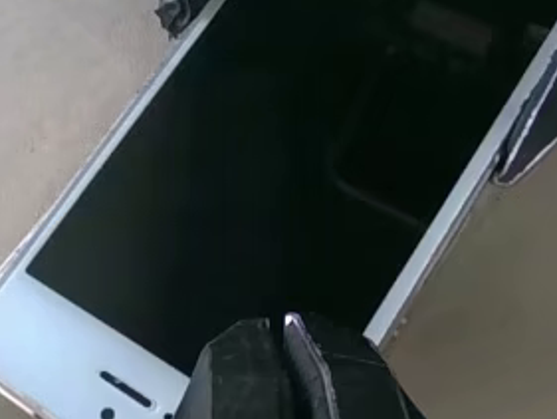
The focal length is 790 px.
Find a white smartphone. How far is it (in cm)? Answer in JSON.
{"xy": [296, 165], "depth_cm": 12.6}
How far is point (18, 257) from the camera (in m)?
0.127
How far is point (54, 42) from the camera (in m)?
0.157
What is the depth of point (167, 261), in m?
0.123
